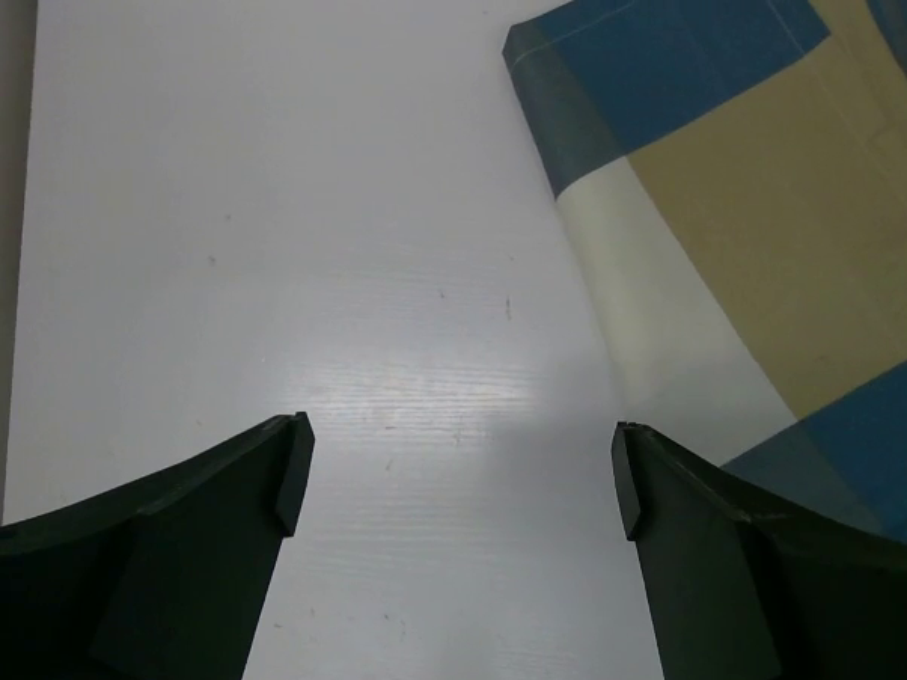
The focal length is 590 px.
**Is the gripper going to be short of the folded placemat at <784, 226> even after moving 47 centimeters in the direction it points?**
no

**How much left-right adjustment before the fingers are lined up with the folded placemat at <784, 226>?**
right by 19.8 centimeters

